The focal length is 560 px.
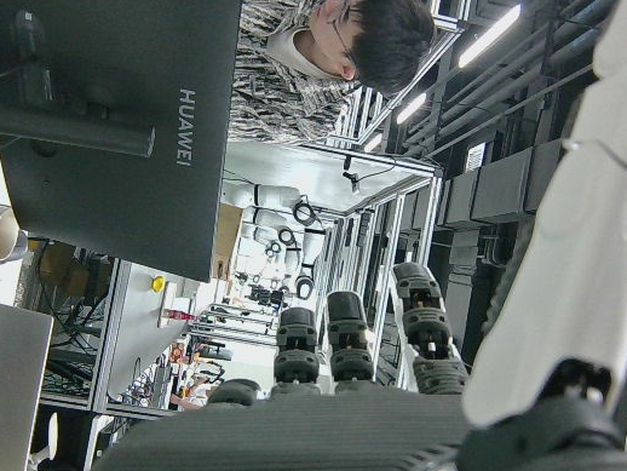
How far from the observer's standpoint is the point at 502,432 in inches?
3.74

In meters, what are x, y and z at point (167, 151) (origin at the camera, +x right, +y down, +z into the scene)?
(-0.193, -0.111, 0.748)

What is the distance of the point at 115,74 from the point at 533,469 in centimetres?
71.1

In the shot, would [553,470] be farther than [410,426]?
No

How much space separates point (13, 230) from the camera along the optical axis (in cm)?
92.8

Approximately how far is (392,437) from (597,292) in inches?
2.60

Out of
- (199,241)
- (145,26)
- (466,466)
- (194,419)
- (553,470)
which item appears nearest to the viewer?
(553,470)

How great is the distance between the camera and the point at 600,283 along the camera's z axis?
0.097 metres

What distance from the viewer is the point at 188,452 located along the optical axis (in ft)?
0.366

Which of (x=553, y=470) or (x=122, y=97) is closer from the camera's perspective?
(x=553, y=470)

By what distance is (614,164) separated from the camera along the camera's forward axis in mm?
116

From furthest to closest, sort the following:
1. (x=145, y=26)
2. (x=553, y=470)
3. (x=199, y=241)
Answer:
1. (x=199, y=241)
2. (x=145, y=26)
3. (x=553, y=470)

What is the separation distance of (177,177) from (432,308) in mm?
599

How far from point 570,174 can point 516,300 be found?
0.038 m

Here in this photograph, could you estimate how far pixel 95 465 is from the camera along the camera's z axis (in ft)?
0.439

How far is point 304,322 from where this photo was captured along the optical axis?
0.256 metres

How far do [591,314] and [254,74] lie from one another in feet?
4.387

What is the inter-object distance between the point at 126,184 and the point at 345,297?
0.605 meters

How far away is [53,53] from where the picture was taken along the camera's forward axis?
0.692 metres

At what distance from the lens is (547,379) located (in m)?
0.094

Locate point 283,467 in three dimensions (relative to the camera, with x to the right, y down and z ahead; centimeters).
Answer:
(-0.5, 4.2, 10.1)

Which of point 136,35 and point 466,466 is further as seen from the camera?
point 136,35

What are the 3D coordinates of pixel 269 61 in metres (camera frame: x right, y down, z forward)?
(-0.104, -0.412, 1.339)
